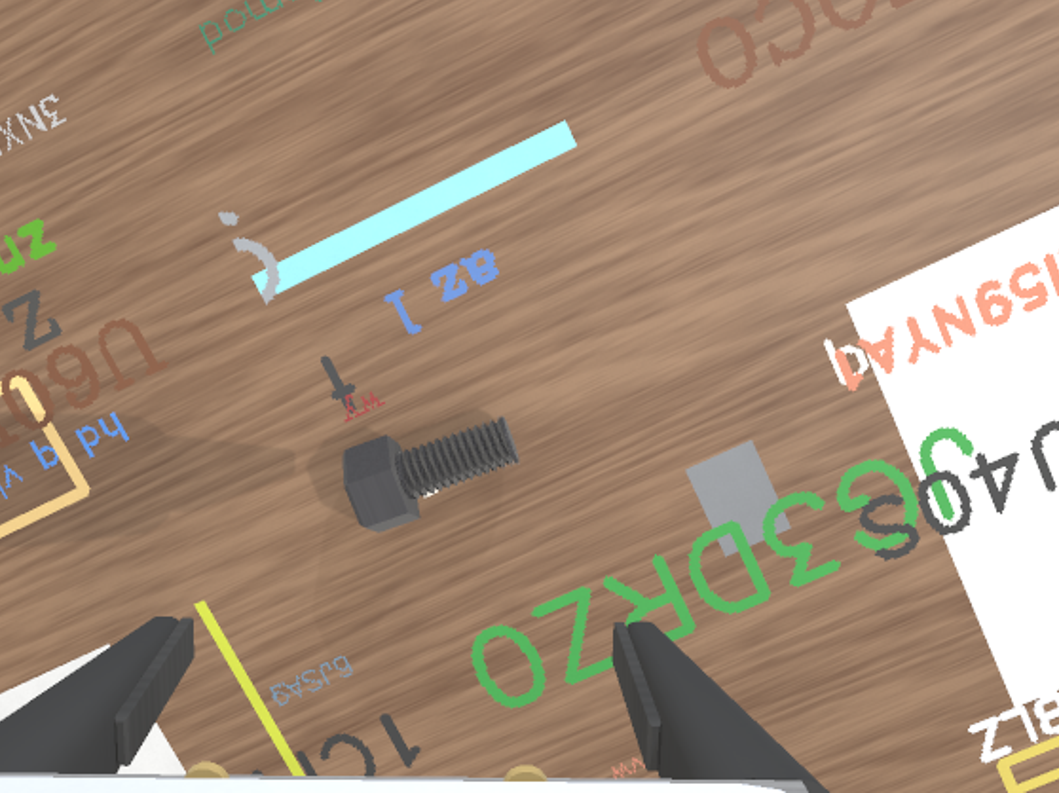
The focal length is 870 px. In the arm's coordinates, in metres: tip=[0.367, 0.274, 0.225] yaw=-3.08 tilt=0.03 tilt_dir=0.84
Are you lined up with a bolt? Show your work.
Bolt: pixel (405, 477)
Going straight down, the gripper lands at: (442, 427)
Error right in the picture ≈ -0.010 m
Error up in the picture ≈ -0.010 m
Picture right, in the arm's axes = (cos(yaw), sin(yaw)) = (cos(-3.08), sin(-3.08)) = (-0.998, -0.062)
Picture up, in the arm's axes = (-sin(yaw), cos(yaw)) = (0.062, -0.998)
Move = error right × picture right + error up × picture up = -0.010 × (-0.998, -0.062) + (-0.010) × (0.062, -0.998) = (0.009, 0.011) m
Goal = tip + move = (0.367, 0.274) + (0.009, 0.011) = (0.376, 0.285) m
Length of the move = √(0.009² + 0.011²) = 0.014 m
Lined up (within 0.02 m)? 0.014 < 0.02, so yes
